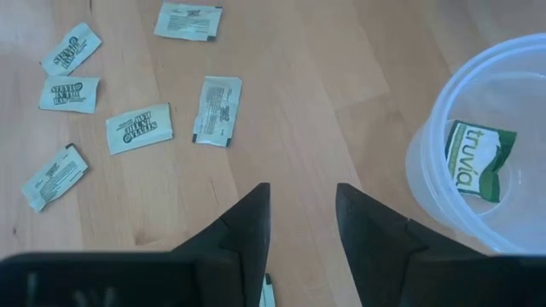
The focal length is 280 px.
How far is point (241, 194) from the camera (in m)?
0.222
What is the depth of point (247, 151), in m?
0.228
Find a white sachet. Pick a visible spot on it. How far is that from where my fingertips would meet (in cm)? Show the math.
Where the fingertips would meet: at (298, 199), depth ≈ 10.9 cm
White sachet: at (80, 43), depth ≈ 27.5 cm
Forward = object depth − fingertip depth = 27.5 − 10.9 = 16.6 cm
Right of the fingertips ≈ -20.2 cm
Down from the fingertips ≈ -12.8 cm
Straight-line distance = √(forward² + right² + down²) = √(16.6² + (-20.2)² + (-12.8)²) = 29.1 cm
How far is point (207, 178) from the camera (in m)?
0.229
